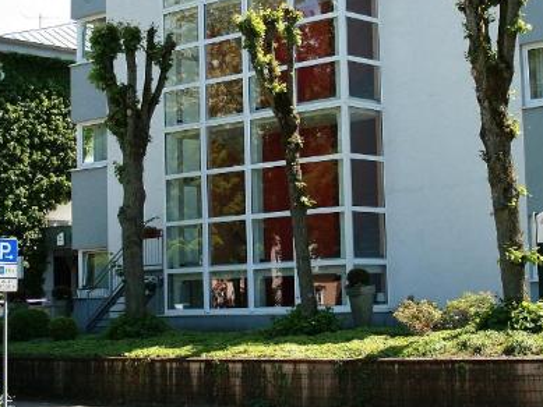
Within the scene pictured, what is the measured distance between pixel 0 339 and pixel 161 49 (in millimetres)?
7878

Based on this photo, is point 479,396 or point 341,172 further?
point 341,172

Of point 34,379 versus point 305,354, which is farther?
point 34,379

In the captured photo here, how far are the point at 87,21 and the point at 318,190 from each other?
1056 cm

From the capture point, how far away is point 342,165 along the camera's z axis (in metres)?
28.1

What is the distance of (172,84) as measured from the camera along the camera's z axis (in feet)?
105

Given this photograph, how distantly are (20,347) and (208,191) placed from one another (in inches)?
246

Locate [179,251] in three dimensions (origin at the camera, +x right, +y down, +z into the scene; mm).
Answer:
(-2284, 1188, 31323)

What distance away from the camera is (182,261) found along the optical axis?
31224 millimetres

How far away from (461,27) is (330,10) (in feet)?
10.2

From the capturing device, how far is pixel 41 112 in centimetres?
4061

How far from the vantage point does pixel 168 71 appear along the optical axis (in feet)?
97.4

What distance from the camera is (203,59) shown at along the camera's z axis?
3133 cm

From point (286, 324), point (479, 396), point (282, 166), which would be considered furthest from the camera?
point (282, 166)

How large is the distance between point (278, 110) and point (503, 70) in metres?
5.59

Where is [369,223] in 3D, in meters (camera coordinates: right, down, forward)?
(2.20, 0.45, 28.48)

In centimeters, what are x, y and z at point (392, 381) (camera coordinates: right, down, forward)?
(182, 267, 1906)

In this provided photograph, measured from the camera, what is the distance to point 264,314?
94.8 feet

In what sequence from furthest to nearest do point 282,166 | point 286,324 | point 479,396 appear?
point 282,166
point 286,324
point 479,396

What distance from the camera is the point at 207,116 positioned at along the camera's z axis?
31171 millimetres

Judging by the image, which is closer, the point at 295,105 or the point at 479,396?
the point at 479,396

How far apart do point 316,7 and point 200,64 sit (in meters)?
3.95

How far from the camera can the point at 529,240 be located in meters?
25.6
